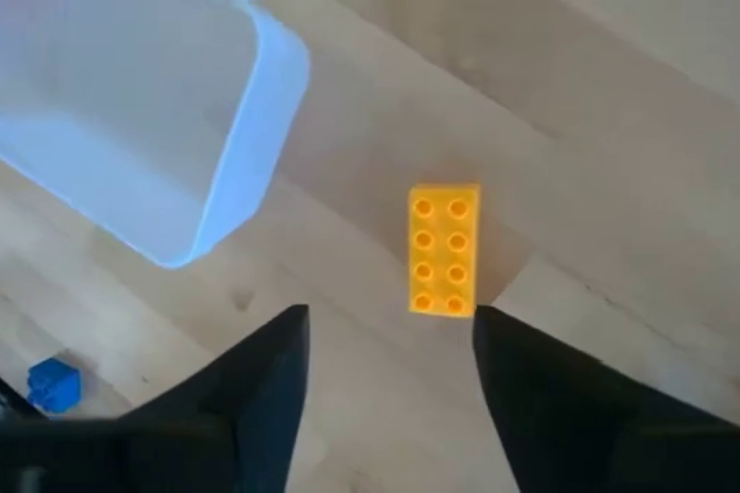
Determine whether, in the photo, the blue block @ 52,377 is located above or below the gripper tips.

Below

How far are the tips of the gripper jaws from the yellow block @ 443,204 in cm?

11.7 cm

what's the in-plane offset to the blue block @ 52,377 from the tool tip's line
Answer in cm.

Left 25.7 cm, down 16.9 cm

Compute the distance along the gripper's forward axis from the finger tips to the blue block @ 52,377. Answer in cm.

20.2 cm

